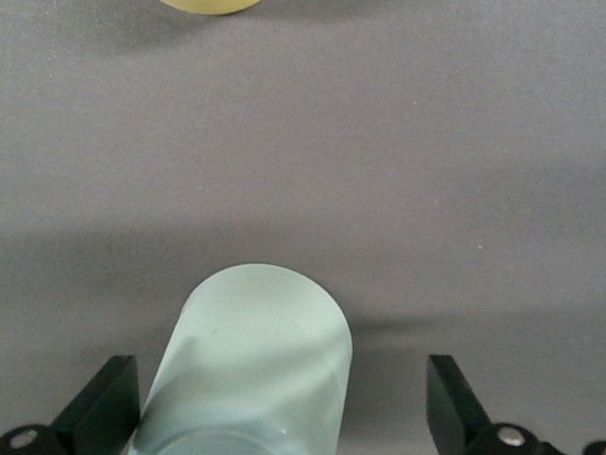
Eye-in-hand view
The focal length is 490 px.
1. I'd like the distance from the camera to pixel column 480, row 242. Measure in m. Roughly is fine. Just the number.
0.20
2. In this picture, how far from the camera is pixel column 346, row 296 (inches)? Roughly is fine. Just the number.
8
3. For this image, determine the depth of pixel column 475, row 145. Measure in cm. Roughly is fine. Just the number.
19
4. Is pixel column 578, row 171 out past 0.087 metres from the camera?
yes
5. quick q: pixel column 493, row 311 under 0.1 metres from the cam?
no
